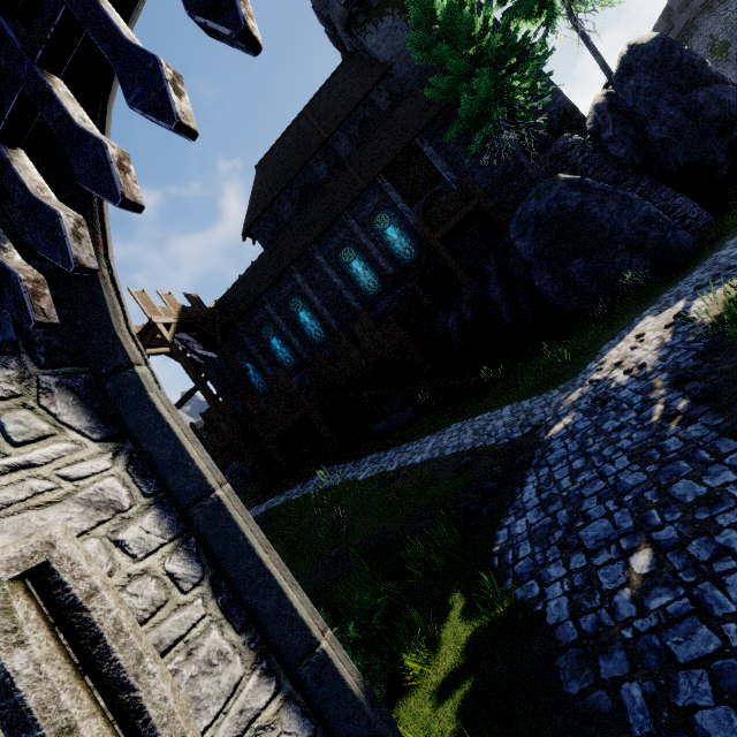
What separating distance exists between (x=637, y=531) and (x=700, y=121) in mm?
21080

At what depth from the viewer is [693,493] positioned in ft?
13.4

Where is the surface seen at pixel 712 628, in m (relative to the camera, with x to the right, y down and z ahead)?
(2.63, 1.98, 2.81)

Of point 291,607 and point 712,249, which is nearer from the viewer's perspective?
point 291,607

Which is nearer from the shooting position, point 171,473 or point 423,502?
point 171,473

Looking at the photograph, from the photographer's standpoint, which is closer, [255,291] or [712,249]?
[712,249]

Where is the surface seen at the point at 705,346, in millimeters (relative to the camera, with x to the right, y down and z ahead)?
(6445, -430, 7051)

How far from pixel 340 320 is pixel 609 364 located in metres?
17.2

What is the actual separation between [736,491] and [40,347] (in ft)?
20.7

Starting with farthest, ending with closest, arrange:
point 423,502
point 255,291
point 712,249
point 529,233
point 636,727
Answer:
point 255,291
point 529,233
point 712,249
point 423,502
point 636,727

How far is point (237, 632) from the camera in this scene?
8.25 ft

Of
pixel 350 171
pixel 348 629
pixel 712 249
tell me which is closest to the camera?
pixel 348 629

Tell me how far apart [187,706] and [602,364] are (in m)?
11.4

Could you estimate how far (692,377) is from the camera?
629 cm

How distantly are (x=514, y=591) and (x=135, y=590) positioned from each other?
4308 millimetres

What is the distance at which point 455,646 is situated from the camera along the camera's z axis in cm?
449

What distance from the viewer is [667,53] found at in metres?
16.0

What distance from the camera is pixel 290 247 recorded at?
25.3 metres

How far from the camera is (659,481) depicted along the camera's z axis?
4.62 m

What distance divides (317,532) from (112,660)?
34.0 feet

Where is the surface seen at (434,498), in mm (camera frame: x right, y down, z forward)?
(1613, 3156, 8977)

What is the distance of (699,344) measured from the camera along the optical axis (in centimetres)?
727

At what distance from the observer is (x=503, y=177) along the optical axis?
20.6 meters
